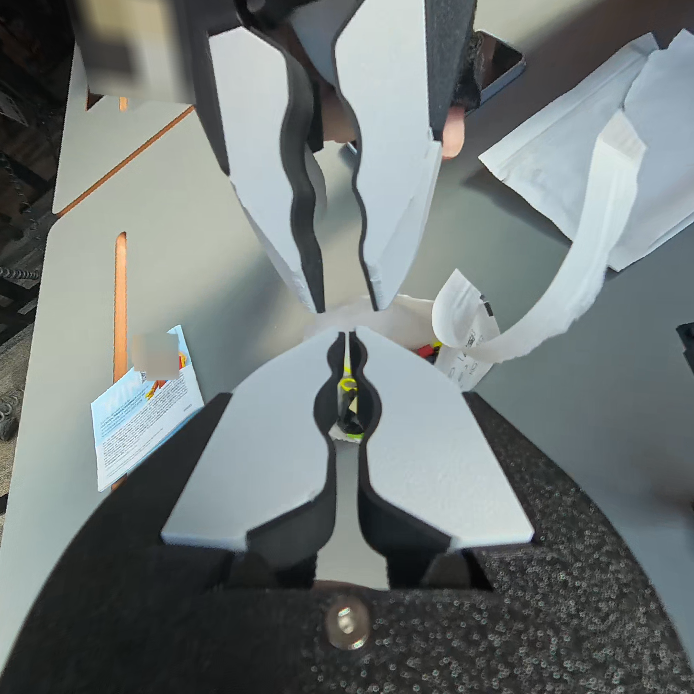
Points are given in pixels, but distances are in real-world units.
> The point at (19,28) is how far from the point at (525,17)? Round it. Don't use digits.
Five hundred six centimetres.
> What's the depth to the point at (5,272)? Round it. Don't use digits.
One hundred eighty-four centimetres.
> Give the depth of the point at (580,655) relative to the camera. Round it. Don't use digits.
Five centimetres.
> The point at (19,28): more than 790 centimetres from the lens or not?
No.
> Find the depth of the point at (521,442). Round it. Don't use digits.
Eight centimetres.
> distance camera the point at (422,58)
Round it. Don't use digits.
Eleven centimetres.
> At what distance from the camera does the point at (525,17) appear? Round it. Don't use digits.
Thirty-four centimetres.
